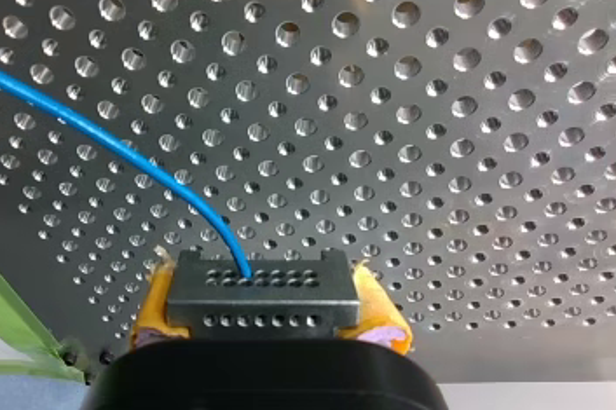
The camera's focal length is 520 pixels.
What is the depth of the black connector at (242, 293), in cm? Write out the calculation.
Physical size ~ 4.1 cm
Edge pixels: (168, 293), (355, 293)
Size in pixels = 355 - 168 = 187 px
Distance = focal length * physical size / size in pixels = 520 * 4.1 / 187 = 11.4 cm
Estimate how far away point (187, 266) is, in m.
0.125
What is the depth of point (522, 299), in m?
0.280
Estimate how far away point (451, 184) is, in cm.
23.0
